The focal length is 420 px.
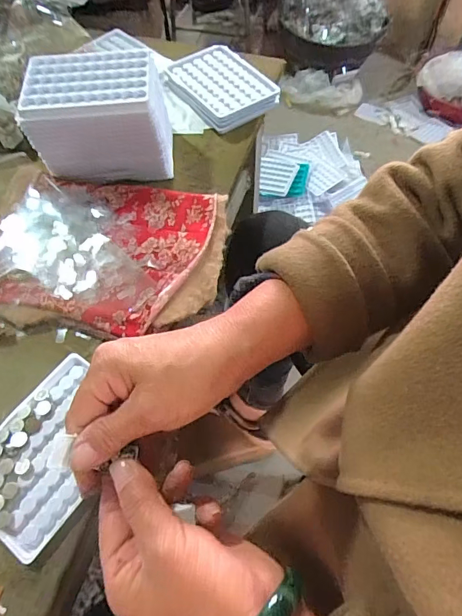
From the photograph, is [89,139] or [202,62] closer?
[89,139]

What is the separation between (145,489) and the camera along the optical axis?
23.7 centimetres

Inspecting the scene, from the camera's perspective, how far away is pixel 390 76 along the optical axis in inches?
66.09

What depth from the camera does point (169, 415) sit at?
239 mm

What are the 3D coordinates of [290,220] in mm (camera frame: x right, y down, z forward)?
(78, -114, 544)

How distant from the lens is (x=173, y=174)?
471mm

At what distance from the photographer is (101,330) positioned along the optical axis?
36.9 cm

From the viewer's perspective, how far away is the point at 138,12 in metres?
0.88

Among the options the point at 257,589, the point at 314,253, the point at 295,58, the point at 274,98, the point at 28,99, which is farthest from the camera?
the point at 295,58

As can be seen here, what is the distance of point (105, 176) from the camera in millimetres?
458

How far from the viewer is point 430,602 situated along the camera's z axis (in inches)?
6.65

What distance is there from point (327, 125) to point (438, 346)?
5.535 ft

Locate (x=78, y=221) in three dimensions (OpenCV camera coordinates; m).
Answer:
(-0.154, -0.087, 0.420)

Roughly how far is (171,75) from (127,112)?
185mm

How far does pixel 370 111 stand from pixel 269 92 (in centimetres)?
131.0

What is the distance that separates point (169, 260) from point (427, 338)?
25.8 centimetres

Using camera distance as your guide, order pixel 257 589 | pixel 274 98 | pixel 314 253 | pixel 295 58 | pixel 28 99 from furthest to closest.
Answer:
1. pixel 295 58
2. pixel 274 98
3. pixel 28 99
4. pixel 314 253
5. pixel 257 589

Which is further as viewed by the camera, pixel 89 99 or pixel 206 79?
pixel 206 79

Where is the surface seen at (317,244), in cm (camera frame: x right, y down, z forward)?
(5.6, -4.1, 27.3)

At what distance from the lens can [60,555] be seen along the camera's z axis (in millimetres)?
291

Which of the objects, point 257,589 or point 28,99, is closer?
point 257,589

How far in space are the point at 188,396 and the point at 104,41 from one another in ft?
1.90

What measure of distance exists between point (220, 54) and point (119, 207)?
0.27m
